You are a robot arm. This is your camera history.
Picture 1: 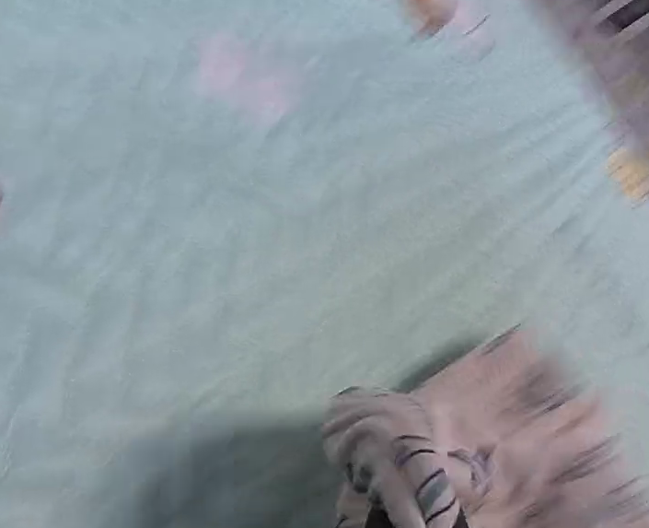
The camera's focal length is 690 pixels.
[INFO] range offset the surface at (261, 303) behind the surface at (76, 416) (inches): 2.7
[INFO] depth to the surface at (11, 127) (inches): 7.8
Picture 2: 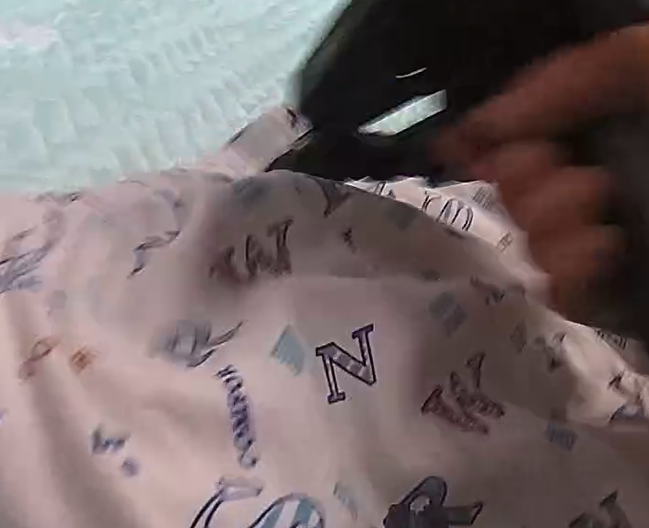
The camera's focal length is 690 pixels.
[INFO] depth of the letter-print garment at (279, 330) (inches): 7.1
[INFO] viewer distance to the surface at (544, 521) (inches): 6.6
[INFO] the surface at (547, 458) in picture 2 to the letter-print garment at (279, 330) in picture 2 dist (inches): 3.3
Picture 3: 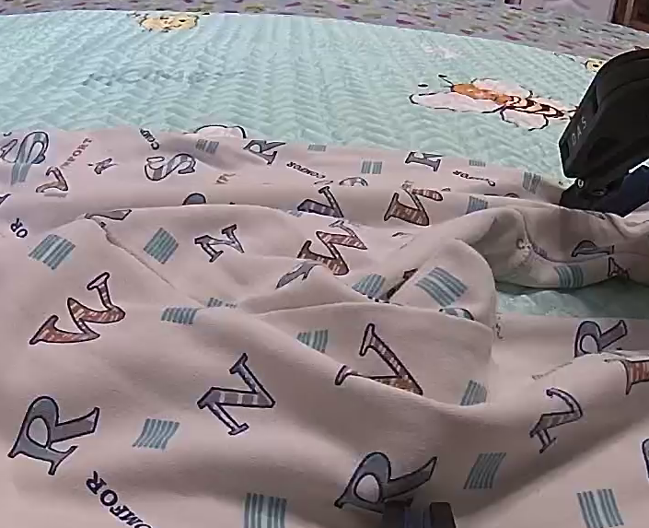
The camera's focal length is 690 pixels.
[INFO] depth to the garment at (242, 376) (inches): 6.8
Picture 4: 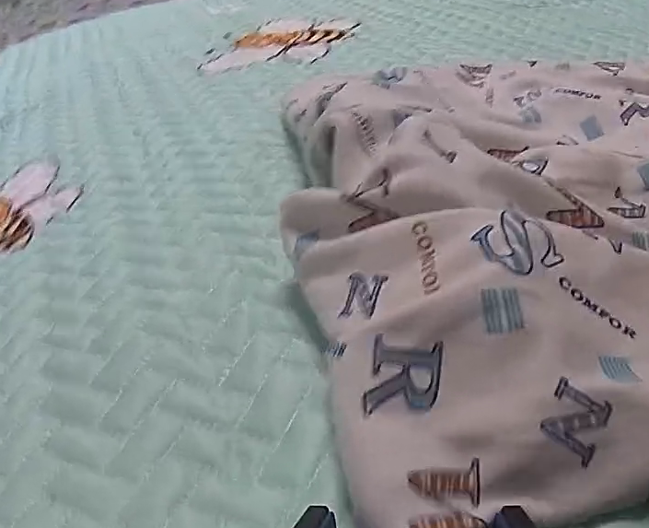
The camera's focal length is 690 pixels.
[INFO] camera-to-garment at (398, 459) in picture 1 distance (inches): 5.3
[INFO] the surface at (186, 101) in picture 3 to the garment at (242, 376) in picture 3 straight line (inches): 13.5
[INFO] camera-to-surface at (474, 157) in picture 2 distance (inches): 8.4
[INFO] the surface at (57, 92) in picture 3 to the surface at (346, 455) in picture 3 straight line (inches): 17.0
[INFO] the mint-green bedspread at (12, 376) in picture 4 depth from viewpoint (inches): 9.3
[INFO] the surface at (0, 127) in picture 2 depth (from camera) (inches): 9.4
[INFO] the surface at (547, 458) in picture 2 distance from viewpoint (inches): 7.1
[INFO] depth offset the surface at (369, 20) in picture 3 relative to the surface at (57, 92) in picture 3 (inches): 19.8
